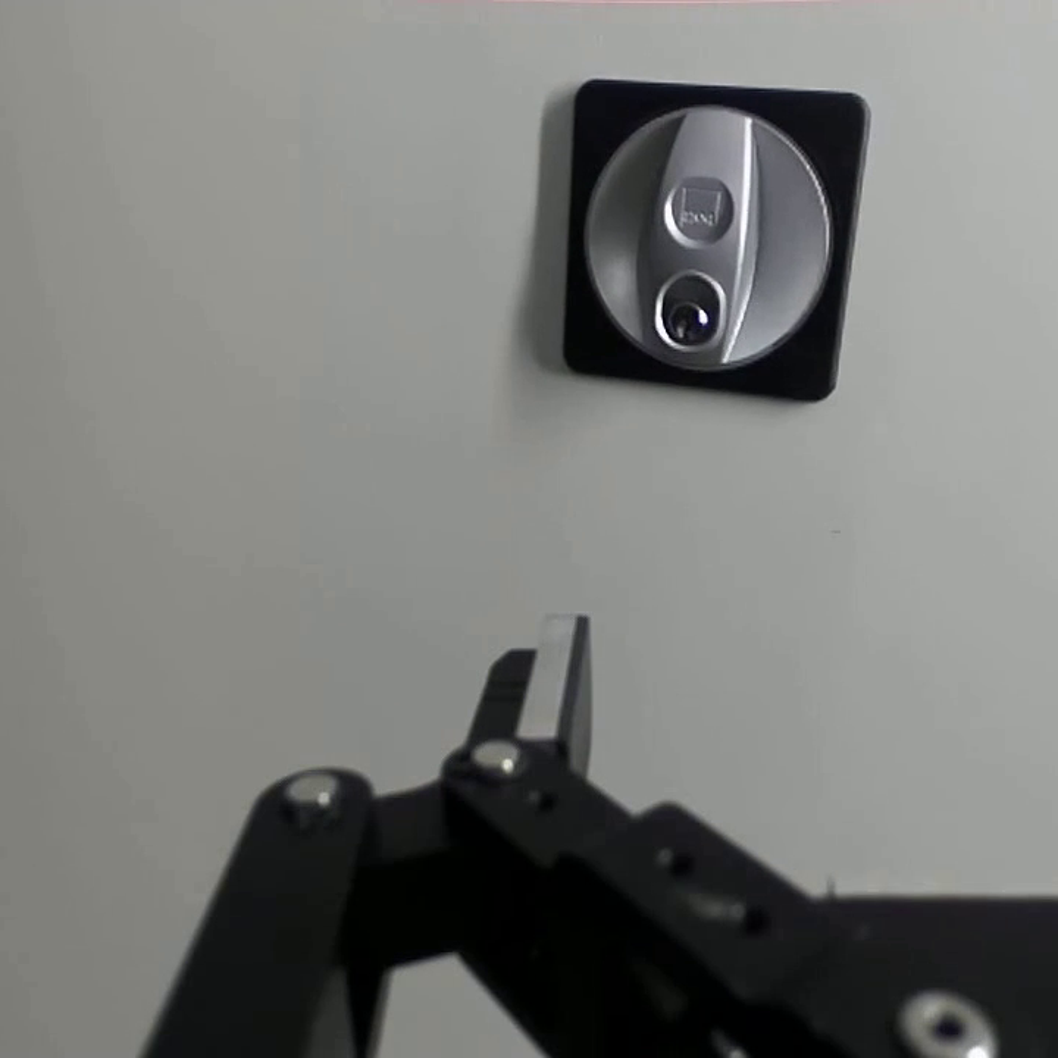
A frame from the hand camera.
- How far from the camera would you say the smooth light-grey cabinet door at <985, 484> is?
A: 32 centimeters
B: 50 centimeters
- A
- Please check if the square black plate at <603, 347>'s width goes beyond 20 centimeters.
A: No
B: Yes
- A
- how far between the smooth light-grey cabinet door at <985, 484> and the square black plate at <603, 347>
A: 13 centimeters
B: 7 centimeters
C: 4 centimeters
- A
